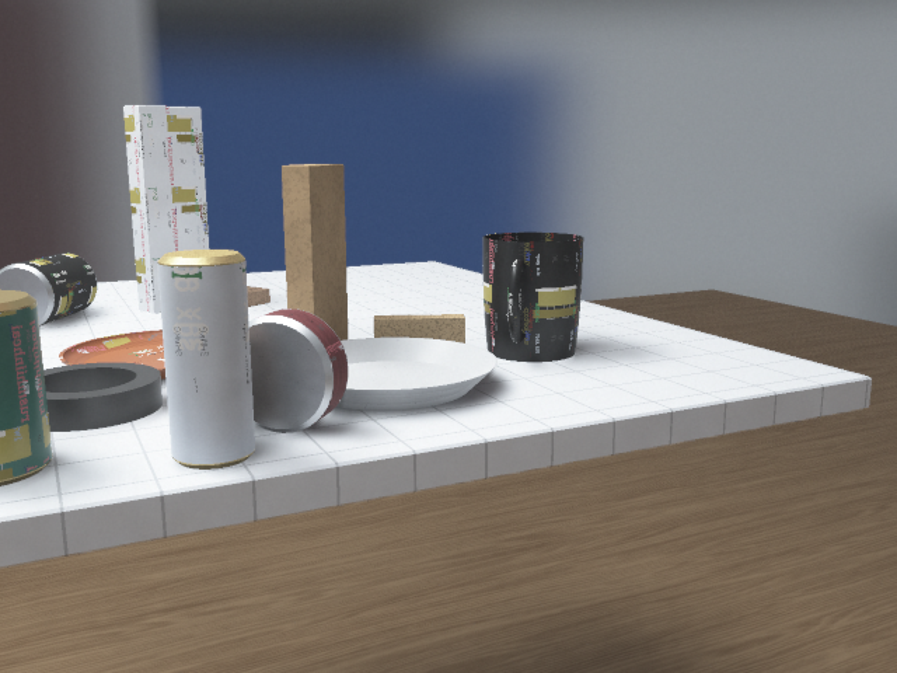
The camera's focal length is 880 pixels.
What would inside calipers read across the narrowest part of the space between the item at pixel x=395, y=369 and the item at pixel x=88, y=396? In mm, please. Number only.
89
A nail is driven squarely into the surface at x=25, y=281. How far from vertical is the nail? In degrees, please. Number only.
90
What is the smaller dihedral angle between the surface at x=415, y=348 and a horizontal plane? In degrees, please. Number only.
45
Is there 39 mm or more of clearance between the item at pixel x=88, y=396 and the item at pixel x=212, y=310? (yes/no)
yes
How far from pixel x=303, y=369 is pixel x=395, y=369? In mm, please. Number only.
188
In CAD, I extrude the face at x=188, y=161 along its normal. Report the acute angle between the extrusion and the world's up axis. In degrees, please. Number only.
90
